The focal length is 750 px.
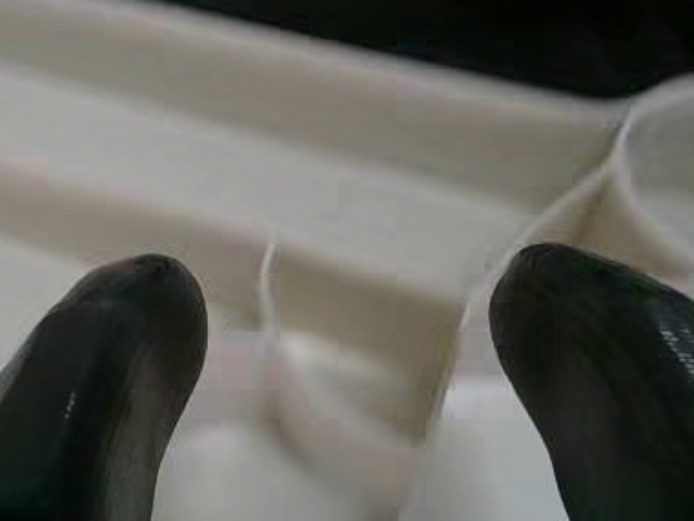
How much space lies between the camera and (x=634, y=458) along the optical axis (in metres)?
0.068

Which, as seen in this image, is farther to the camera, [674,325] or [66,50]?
[66,50]

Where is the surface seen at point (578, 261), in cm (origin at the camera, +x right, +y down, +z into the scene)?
(2.6, 0.0, 8.7)

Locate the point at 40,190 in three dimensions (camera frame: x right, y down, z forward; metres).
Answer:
(-0.068, -0.016, 0.160)

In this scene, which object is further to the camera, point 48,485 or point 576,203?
point 576,203

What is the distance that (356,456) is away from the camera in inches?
5.00

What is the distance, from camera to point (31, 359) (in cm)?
6.7

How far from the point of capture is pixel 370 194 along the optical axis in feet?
0.528

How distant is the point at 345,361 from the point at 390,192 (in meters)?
0.039

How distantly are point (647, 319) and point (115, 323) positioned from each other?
52mm

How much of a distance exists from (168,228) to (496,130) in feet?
0.243

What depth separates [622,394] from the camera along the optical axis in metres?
0.070

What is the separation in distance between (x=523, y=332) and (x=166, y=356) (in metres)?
0.043

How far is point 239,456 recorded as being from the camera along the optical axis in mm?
130

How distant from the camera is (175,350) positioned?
8.9 cm

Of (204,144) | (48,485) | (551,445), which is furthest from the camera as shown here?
(204,144)

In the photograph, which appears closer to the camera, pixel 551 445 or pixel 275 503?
pixel 551 445

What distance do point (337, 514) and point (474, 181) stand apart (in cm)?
8.0

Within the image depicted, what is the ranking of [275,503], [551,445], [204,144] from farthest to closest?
1. [204,144]
2. [275,503]
3. [551,445]

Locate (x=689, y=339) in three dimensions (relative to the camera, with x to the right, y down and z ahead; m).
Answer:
(0.031, 0.007, 0.070)

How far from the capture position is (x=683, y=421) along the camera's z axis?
2.53 inches

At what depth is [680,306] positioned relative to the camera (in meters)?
0.075

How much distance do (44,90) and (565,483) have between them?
0.504 feet
